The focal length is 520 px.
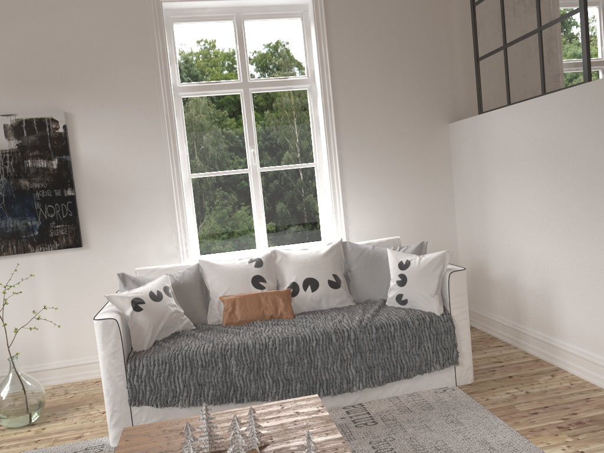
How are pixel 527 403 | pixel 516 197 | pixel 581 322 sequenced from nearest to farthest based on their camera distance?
pixel 527 403 < pixel 581 322 < pixel 516 197

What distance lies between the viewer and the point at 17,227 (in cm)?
343

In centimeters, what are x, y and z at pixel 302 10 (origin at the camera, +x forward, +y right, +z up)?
(391, 0, 161)

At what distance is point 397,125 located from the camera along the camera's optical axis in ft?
12.9

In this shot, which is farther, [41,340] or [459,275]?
[41,340]

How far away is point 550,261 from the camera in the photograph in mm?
2989

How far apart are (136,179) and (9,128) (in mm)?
842

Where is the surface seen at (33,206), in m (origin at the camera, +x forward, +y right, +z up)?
(3.44, -1.77, 0.13)

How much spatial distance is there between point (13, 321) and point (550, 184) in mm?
3464

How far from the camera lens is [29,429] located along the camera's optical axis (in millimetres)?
2854

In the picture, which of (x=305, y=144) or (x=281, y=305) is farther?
(x=305, y=144)

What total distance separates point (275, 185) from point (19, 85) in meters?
1.84

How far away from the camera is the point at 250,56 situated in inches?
153

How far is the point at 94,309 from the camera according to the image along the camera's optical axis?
11.8 ft

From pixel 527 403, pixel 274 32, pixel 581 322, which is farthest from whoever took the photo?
pixel 274 32

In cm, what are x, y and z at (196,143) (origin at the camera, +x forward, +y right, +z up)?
(385, -78, 61)

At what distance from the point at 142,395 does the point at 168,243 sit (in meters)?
1.33

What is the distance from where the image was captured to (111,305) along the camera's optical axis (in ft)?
9.06

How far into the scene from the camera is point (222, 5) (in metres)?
3.74

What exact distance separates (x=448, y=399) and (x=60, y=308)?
256 centimetres

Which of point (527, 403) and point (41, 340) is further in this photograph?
point (41, 340)

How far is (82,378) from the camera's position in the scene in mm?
3570

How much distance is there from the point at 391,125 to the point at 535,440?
7.84 ft
